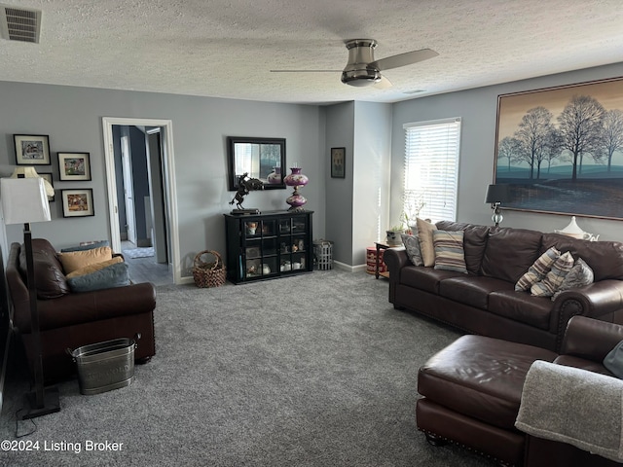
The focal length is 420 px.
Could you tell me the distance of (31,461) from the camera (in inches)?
88.4

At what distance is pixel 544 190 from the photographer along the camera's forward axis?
441 cm

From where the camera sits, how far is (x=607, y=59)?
3.66 metres

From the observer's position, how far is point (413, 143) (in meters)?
5.99

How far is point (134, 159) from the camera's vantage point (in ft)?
26.2

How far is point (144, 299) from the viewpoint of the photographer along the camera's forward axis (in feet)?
10.5

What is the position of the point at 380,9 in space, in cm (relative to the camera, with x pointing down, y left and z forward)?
(-129, -40, 242)

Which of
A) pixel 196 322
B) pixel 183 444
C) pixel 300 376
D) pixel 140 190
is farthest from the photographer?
pixel 140 190

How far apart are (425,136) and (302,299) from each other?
2817 millimetres

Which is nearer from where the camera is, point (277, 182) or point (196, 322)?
point (196, 322)

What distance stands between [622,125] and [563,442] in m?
3.22

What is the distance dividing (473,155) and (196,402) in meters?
4.16

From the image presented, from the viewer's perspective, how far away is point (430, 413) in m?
2.27

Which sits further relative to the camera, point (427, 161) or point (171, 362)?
point (427, 161)

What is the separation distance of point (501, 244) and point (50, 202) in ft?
16.0

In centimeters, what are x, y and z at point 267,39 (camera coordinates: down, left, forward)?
(-138, 32, 299)

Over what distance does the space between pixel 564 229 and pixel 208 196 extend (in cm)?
428

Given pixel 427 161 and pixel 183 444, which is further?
pixel 427 161

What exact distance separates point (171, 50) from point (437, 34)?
1.98m

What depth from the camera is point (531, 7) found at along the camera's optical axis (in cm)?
240

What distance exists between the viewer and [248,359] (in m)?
3.44

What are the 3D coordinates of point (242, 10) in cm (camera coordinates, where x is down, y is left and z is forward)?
(-128, 39, 241)

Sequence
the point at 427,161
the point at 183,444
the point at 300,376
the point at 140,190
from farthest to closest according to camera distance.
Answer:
the point at 140,190 → the point at 427,161 → the point at 300,376 → the point at 183,444
